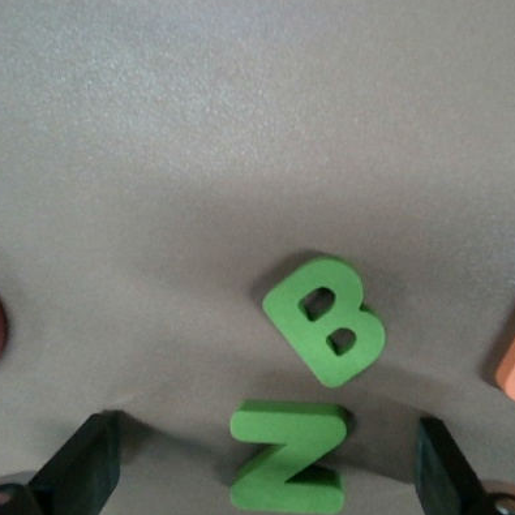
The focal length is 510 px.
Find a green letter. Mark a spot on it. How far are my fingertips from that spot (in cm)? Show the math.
Where the fingertips would meet: pixel (267, 443), depth ≈ 16.4 cm
Green letter: pixel (290, 458), depth ≈ 13.7 cm
Ahead = object depth - fingertip depth = 13.7 - 16.4 = -2.7 cm
Right of the fingertips ≈ 0.8 cm
Down from the fingertips ≈ -0.6 cm
Total distance = √(ahead² + right² + down²) = √((-2.7)² + 0.8² + (-0.6)²) = 2.9 cm
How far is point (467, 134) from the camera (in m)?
0.13
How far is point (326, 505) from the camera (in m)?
0.14
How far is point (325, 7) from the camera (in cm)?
12.7
